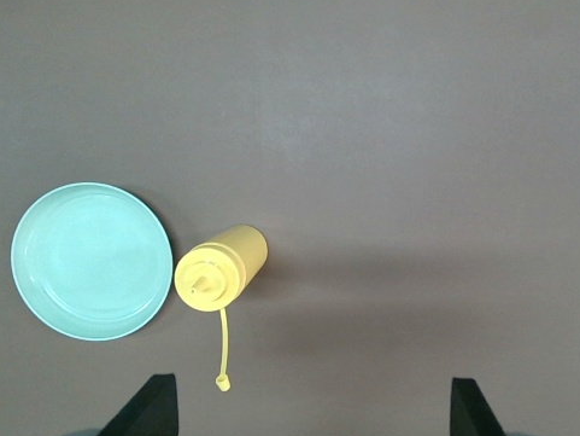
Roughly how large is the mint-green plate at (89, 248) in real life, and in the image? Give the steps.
Real size: about 19.8 cm
Edge pixels: (11, 261), (171, 261)
Size in pixels = 171 - 11 = 160 px
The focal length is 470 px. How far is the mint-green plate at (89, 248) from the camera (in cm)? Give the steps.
Depth = focal length * real size / size in pixels = 470 * 19.8 / 160 = 58.2 cm
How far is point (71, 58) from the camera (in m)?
0.57
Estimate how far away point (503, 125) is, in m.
0.58
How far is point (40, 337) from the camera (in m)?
0.60
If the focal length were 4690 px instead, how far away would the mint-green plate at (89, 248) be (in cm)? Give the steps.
Depth = focal length * real size / size in pixels = 4690 * 19.8 / 160 = 580.4 cm
